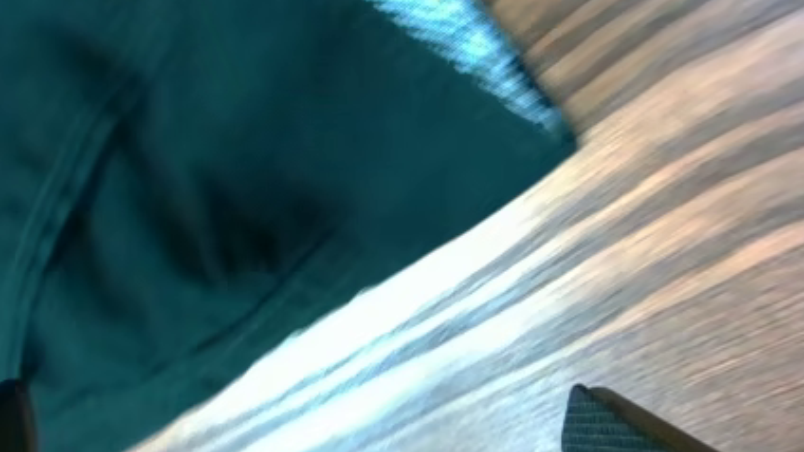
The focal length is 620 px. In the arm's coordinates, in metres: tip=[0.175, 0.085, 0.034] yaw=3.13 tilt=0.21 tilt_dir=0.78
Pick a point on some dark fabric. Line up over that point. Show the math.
Dark fabric: pixel (93, 143)
Where the gripper would land: (343, 237)
Gap right in the picture: about -0.053 m
Gap up in the picture: about 0.019 m
Picture right, in the arm's axes = (cos(yaw), sin(yaw)) = (cos(3.13), sin(3.13)) = (-1.000, 0.012)
Picture up, in the arm's axes = (-sin(yaw), cos(yaw)) = (-0.012, -1.000)
Move = gap right * picture right + gap up * picture up = -0.053 * (-1.000, 0.012) + 0.019 * (-0.012, -1.000) = (0.053, -0.020) m
Goal = tip + move = (0.175, 0.085) + (0.053, -0.020) = (0.228, 0.065) m
Distance to move = sqrt(0.053^2 + (-0.020)^2) = 0.057 m
Already lined up (within 0.02 m)? 0.057 >= 0.02, so no
